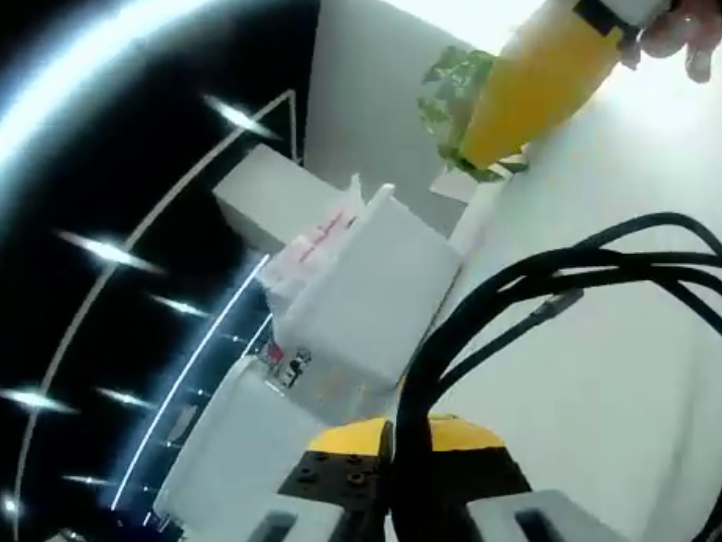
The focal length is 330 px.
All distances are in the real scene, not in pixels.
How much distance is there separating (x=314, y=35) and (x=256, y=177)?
1484 mm

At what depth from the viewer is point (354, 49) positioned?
7.883ft

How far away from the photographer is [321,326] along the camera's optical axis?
0.584 metres

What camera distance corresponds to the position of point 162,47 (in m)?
1.632

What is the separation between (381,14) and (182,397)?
532.7 cm

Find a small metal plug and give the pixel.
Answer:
(564, 298)

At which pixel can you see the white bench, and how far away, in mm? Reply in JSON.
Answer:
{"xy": [616, 392], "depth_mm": 138}

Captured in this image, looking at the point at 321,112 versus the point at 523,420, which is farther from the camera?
the point at 321,112

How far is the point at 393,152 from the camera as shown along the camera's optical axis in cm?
318.4

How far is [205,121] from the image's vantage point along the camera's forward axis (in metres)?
2.546

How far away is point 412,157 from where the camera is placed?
308.1cm

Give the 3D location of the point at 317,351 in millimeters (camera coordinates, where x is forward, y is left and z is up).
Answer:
(597, 83, -148)

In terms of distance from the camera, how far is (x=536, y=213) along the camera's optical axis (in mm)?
443

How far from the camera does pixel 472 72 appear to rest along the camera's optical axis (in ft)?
2.010

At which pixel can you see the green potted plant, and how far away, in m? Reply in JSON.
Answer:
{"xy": [459, 102], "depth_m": 0.655}

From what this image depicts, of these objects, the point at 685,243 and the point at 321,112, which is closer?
the point at 685,243

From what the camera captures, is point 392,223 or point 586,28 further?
point 392,223

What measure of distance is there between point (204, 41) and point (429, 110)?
7.588ft

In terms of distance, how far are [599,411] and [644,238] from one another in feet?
0.437

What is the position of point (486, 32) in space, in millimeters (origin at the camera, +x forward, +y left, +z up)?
(1683, -788, 1618)
